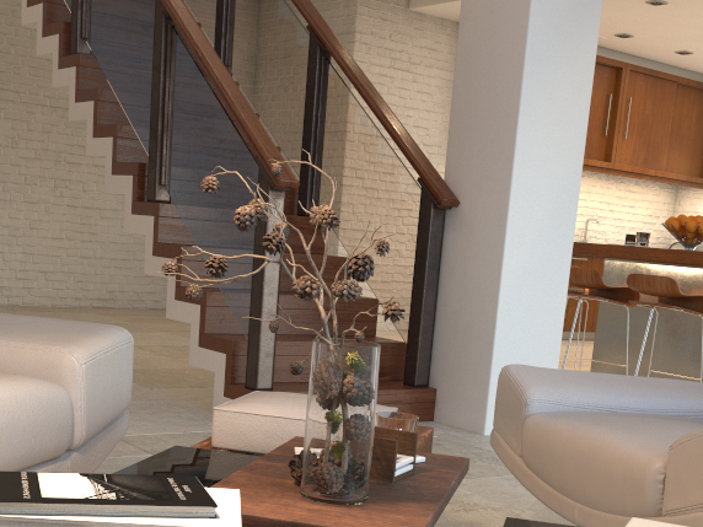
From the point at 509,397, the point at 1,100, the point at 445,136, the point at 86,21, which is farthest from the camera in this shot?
the point at 445,136

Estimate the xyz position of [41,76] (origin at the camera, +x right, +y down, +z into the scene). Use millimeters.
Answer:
(-2633, -1549, 9530)

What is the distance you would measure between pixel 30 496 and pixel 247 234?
3.33 metres

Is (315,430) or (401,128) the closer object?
(315,430)

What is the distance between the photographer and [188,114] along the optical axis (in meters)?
5.17

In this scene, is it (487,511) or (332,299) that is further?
(487,511)

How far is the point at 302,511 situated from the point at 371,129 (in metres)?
3.93

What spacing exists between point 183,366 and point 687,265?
3069 millimetres

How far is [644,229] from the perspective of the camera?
1212 centimetres

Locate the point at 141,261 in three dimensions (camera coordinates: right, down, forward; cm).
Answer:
(-196, -1, 1017)

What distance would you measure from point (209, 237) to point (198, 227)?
0.37 ft

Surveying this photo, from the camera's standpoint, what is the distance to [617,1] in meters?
8.90

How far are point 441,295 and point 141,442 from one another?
1.71 m

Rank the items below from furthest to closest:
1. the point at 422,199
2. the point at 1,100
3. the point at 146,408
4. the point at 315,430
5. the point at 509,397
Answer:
1. the point at 1,100
2. the point at 422,199
3. the point at 146,408
4. the point at 509,397
5. the point at 315,430

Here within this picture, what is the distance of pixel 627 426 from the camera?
2.64 meters

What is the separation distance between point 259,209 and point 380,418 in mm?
515

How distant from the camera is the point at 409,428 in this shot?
2.19 meters

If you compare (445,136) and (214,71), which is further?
(445,136)

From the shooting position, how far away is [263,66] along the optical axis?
20.8 ft

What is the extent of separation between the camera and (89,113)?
5.95 metres

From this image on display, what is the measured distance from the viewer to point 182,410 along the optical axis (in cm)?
483

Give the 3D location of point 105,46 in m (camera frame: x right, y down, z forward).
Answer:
(-1.29, -1.12, 5.92)

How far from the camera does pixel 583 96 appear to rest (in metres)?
5.03
